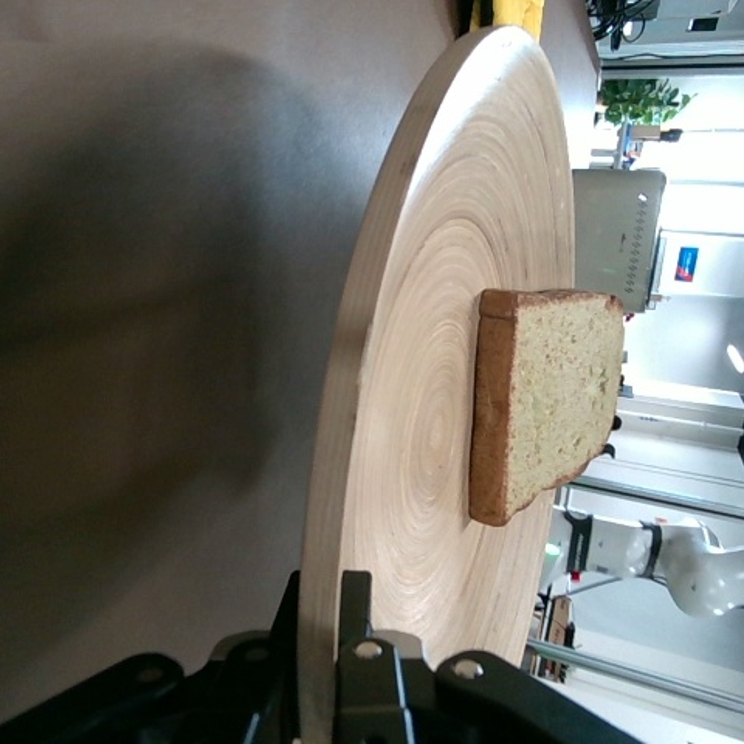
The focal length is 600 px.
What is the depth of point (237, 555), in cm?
23.7
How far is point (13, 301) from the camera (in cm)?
13.4
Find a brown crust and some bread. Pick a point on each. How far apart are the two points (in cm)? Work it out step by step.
Brown crust: pixel (498, 306), depth: about 26.1 cm
Bread: pixel (551, 347), depth: about 28.4 cm
Gap across the image: about 3.4 cm
Depth gap = 28.4 - 26.1 = 2.3 cm
Straight-line distance = sqrt(gap across the image^2 + depth gap^2) = sqrt(3.4^2 + 2.3^2) = 4.1 cm
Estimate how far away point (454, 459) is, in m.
0.267
